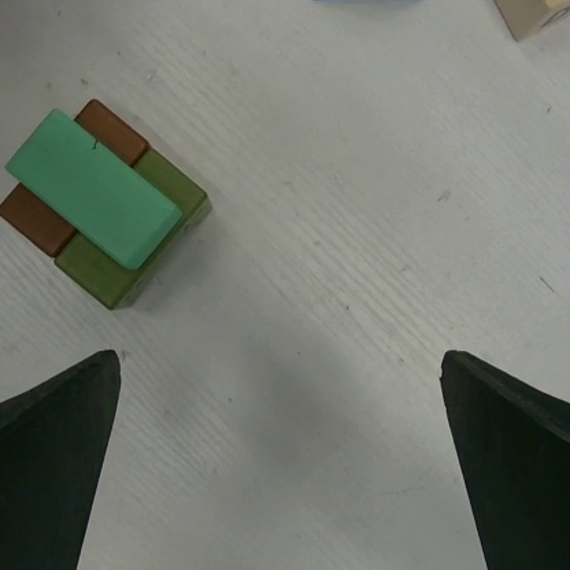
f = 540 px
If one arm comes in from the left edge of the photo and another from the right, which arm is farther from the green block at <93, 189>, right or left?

Right

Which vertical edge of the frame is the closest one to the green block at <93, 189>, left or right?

Left

